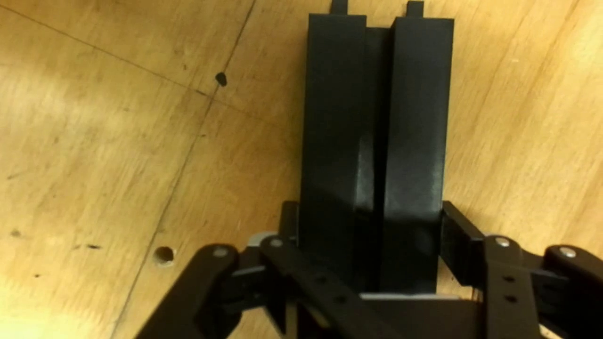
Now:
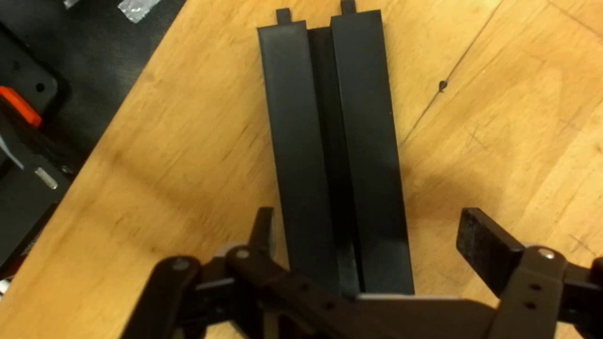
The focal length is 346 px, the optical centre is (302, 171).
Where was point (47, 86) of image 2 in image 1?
out of view
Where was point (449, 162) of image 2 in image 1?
out of view
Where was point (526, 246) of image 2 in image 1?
on the gripper
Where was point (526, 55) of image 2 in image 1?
out of view
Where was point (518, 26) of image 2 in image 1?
out of view
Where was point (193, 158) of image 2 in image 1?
out of view
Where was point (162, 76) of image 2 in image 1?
out of view
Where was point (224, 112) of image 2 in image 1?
out of view
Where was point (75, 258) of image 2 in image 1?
out of view
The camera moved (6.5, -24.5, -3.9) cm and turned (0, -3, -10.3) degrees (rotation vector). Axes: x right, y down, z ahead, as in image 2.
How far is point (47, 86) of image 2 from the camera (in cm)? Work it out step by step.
Match in image 1: out of view, so can't triangulate
Depth ≈ 27.3 cm
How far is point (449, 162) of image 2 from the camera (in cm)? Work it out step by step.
Match in image 1: out of view, so can't triangulate
Depth ≈ 19.2 cm
